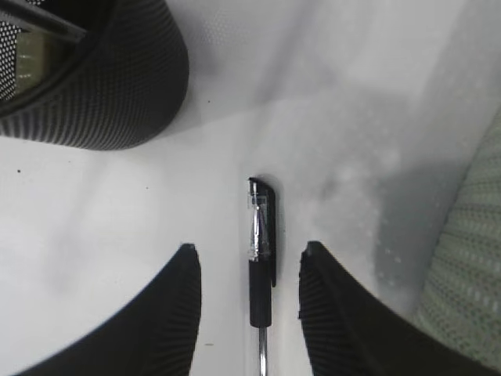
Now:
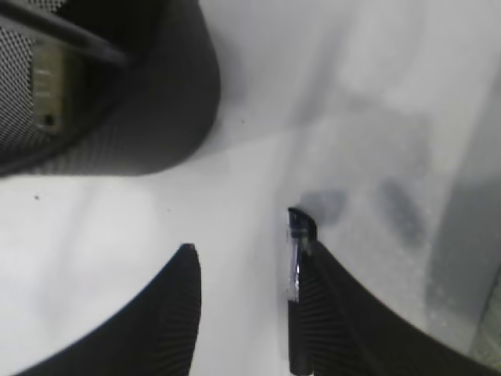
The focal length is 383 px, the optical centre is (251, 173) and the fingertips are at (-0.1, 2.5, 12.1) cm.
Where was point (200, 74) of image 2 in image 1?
[162, 52]
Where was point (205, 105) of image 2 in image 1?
[171, 82]
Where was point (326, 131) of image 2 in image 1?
[285, 110]
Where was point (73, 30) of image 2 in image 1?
[52, 19]
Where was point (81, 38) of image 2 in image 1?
[59, 26]
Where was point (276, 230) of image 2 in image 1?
[239, 196]
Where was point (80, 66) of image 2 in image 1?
[59, 50]
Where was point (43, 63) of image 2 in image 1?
[26, 49]
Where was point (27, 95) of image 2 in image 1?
[10, 78]
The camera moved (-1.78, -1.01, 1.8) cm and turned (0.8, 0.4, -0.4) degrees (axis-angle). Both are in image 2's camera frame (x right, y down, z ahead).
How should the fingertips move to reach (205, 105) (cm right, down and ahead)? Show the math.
Match in image 1: (171, 82)
Lens distortion: small
With the camera's turn undone = (171, 82) rotated by (-0.8, -0.4, 0.4) degrees = (169, 87)
Parallax in x = 169 − 205 = -36 px
Pixels from centre = 169 − 251 = -82 px
Depth = (focal length × move right − pixels from centre × move ahead) / parallax = (383 × (-1.78) − (-82) × 1.8) / (-36) = (-681.74 − (-147.6)) / (-36) = -534.14 / (-36) = 14.8 cm
Right of the camera = (x − centre x) × depth / focal length = (205 − 251) × 14.8 / 383 = -1.8 cm
Down from the camera = (y − centre y) × depth / focal length = (105 − 173) × 14.8 / 383 = -2.6 cm
Offset = (right, down, depth) − fingertips = (-1.8, -2.6, 14.8) − (-0.1, 2.5, 12.1) = (-1.7, -5.1, 2.7) cm
Between the fingers? no
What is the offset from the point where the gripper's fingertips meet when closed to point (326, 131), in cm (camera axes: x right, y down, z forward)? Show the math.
Match in image 1: (285, 110)
Lens distortion: small
With the camera's turn undone = (285, 110) rotated by (-0.8, -0.4, 0.4) degrees = (283, 116)
Parallax in x = 283 − 326 = -43 px
Pixels from centre = 283 − 251 = 32 px
Depth = (focal length × move right − pixels from centre × move ahead) / parallax = (383 × (-1.78) − 32 × 1.8) / (-43) = (-681.74 − 57.6) / (-43) = -739.34 / (-43) = 17.2 cm
Right of the camera = (x − centre x) × depth / focal length = (326 − 251) × 17.2 / 383 = 3.4 cm
Down from the camera = (y − centre y) × depth / focal length = (131 − 173) × 17.2 / 383 = -1.9 cm
Offset = (right, down, depth) − fingertips = (3.4, -1.9, 17.2) − (-0.1, 2.5, 12.1) = (3.5, -4.4, 5.1) cm
Between the fingers? no
